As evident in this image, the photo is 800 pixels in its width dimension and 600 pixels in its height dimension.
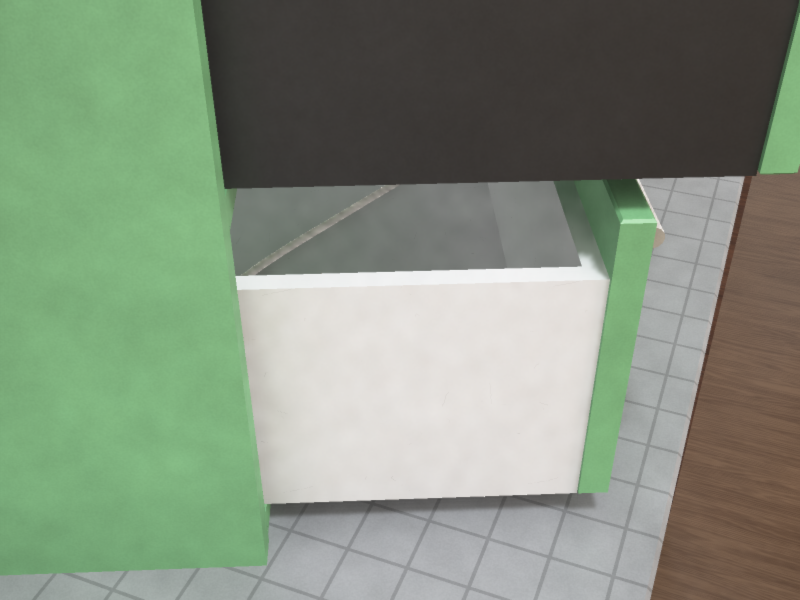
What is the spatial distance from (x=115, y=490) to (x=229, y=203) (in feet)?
0.392

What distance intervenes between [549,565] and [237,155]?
20.2 cm

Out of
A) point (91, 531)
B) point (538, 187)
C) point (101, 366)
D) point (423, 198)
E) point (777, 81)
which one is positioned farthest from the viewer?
point (423, 198)

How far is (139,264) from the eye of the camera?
0.296 m

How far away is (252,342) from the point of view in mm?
342

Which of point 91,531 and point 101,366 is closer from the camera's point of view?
point 101,366

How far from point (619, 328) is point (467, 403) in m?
0.063

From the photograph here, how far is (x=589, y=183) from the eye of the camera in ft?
1.177

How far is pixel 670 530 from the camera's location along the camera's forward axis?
136.1cm

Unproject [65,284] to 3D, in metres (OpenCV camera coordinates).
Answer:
(-0.102, -0.005, 0.299)

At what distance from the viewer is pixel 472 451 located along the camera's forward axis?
379mm

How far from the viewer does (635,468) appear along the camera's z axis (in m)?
0.424

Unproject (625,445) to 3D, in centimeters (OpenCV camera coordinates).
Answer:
(10.0, 6.5, 43.5)

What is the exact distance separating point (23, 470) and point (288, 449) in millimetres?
95

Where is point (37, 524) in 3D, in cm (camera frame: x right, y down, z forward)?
(-13.4, 8.3, 36.3)

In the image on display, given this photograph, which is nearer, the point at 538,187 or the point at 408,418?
the point at 408,418

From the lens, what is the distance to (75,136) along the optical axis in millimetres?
269

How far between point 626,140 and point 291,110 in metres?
0.103

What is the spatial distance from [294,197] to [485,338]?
0.849 ft

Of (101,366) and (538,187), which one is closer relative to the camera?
(101,366)

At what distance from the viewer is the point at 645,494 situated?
1.352ft

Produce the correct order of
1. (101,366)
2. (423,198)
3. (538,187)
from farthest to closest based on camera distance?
1. (423,198)
2. (538,187)
3. (101,366)

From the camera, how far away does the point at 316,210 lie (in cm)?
56.4
